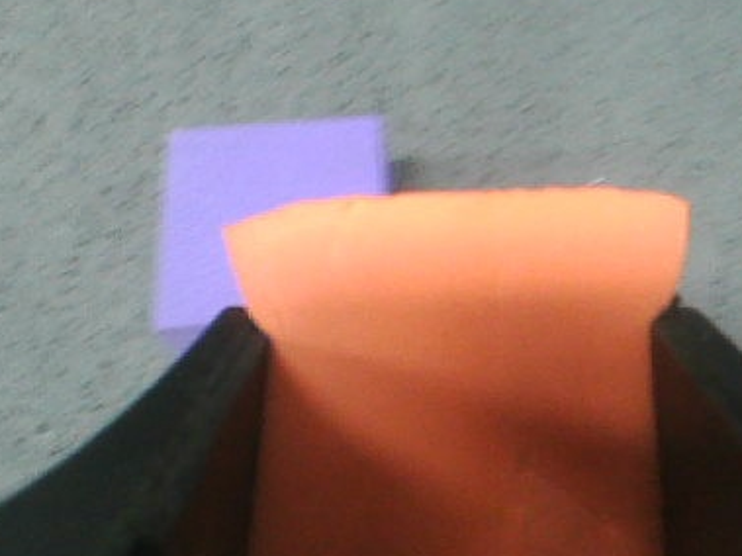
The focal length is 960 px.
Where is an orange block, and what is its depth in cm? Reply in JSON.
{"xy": [459, 482], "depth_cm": 10.7}
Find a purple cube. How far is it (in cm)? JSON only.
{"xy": [228, 173], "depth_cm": 26.5}
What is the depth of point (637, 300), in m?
0.111
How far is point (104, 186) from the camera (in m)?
0.332
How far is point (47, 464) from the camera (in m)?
0.281
